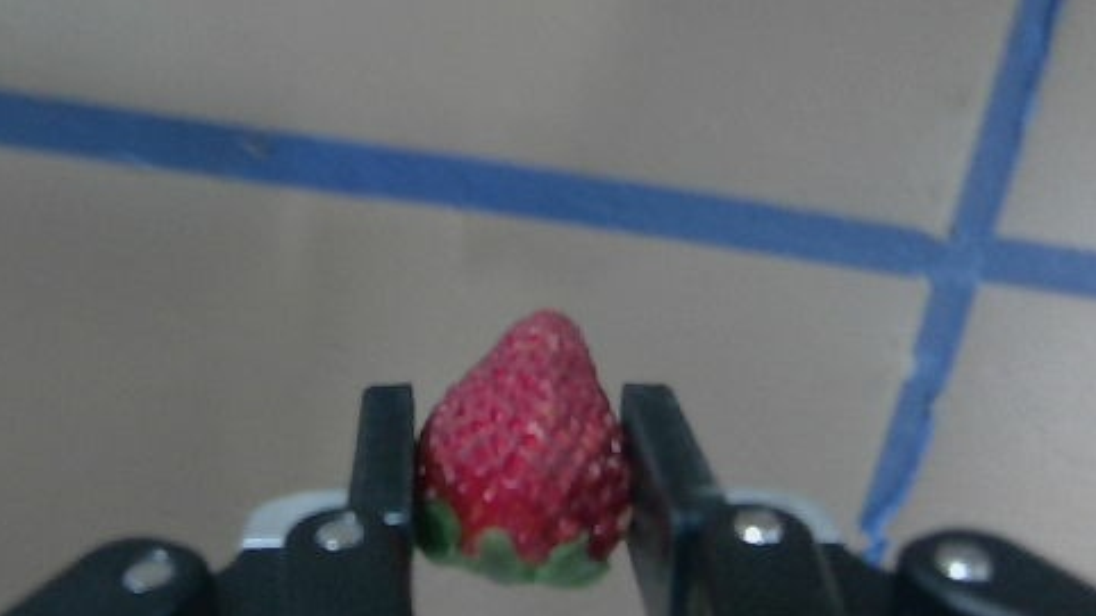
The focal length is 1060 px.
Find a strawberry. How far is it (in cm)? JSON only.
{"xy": [519, 453], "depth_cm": 13.4}
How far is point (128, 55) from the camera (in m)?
0.177
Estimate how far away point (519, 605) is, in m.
0.217
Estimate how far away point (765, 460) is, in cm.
21.4
